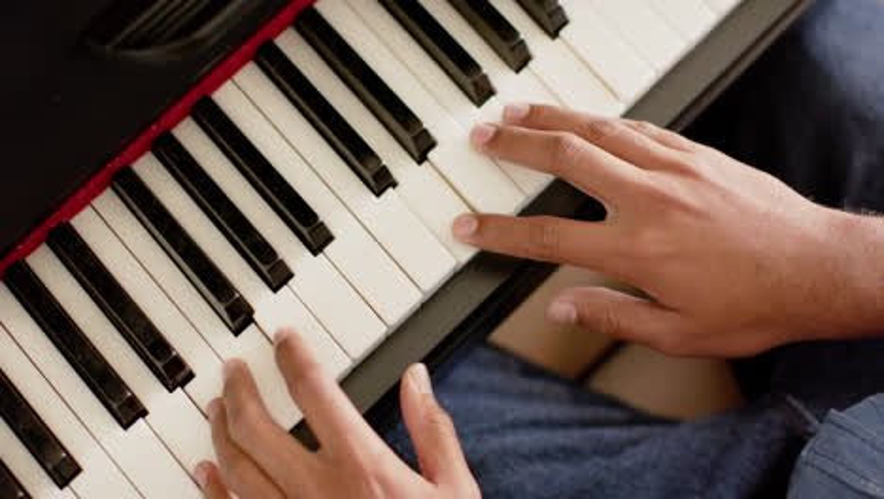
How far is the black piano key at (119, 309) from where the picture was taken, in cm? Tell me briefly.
The black piano key at (119, 309) is at a depth of 50.7 cm.
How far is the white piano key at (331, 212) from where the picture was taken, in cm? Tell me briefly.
The white piano key at (331, 212) is at a depth of 51.8 cm.
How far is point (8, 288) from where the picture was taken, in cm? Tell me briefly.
Point (8, 288) is at a depth of 51.1 cm.
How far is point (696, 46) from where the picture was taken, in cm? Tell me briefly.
Point (696, 46) is at a depth of 55.3 cm.
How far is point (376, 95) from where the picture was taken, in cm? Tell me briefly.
Point (376, 95) is at a depth of 52.3 cm.
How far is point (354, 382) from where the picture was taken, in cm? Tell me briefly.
Point (354, 382) is at a depth of 52.4 cm.
